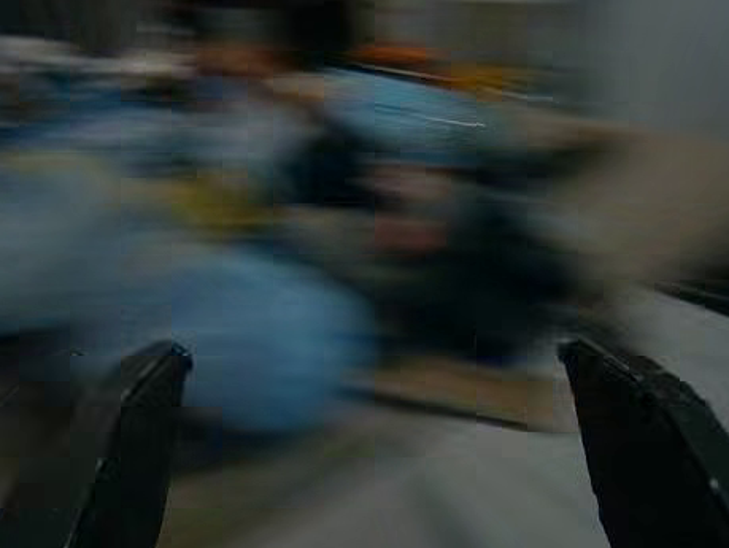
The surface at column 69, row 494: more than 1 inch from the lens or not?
yes
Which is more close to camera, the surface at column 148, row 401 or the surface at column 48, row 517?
the surface at column 48, row 517
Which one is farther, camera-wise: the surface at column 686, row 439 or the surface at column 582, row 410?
the surface at column 582, row 410
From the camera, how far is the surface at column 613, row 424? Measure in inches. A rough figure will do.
4 inches
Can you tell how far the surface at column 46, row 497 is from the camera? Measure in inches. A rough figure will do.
3 inches
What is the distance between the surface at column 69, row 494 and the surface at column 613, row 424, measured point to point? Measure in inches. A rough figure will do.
3 inches
